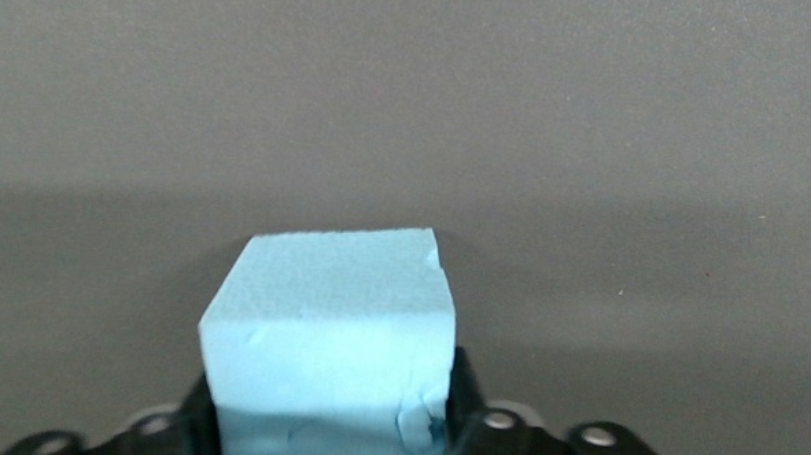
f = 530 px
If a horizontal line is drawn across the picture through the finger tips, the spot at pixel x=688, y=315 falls above it.
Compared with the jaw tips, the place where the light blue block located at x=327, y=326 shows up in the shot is higher.
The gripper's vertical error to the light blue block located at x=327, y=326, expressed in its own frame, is 3.4 cm up.
